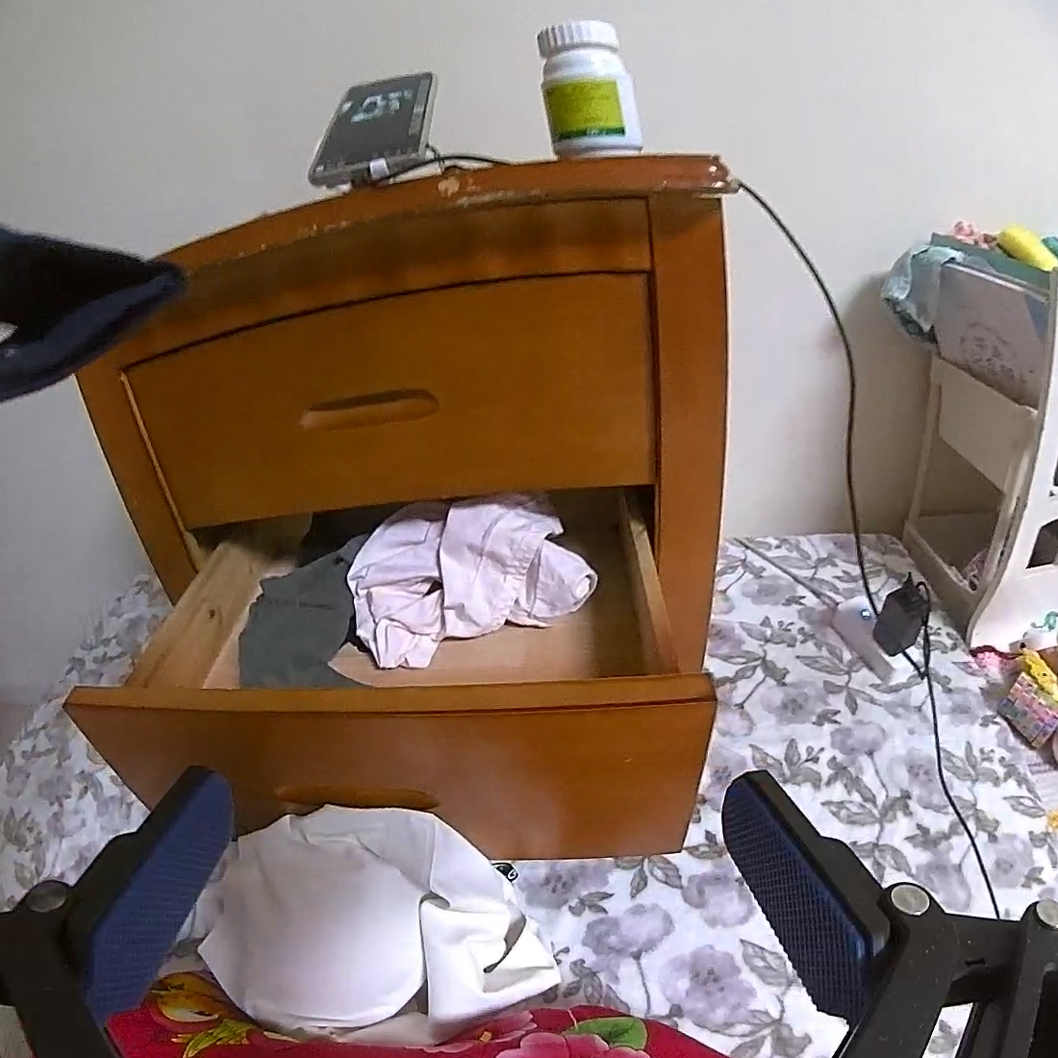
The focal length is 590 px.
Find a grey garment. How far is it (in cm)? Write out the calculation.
Location: (299, 632)
Edges: (249, 613), (354, 612)
Size in pixels = √((354 − 249)² + (613 − 612)²) = 105 px
Real size ≈ 8.2 cm
Distance = focal length × real size / size in pixels = 590 × 8.2 / 105 = 46.1 cm
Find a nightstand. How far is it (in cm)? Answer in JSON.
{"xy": [424, 401], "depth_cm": 38.0}
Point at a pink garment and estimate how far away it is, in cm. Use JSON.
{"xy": [463, 574], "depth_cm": 43.8}
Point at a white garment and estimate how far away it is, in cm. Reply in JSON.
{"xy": [366, 930], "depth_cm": 29.2}
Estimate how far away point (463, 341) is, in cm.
34.7
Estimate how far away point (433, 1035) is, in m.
0.281
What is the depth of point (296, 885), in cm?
29.6
